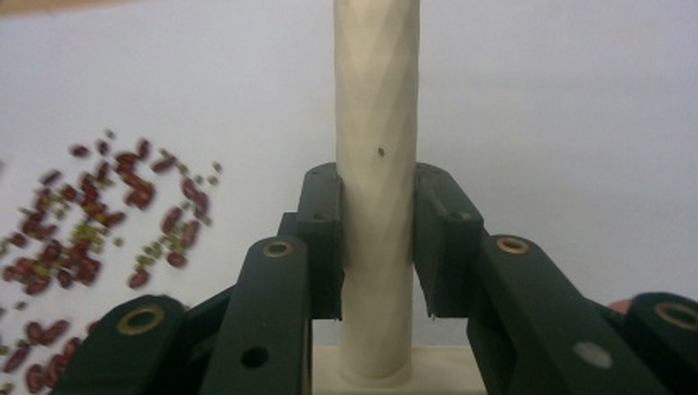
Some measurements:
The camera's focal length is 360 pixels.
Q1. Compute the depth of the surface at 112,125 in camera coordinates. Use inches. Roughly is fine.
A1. About 11 inches from the camera.

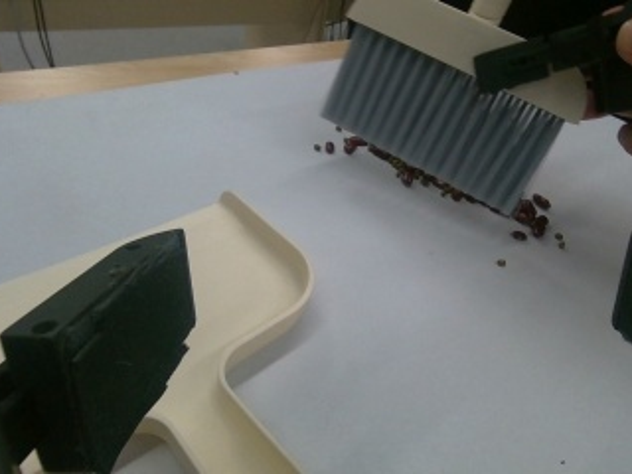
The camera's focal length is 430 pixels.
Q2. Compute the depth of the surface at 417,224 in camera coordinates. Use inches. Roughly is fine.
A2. About 11 inches from the camera.

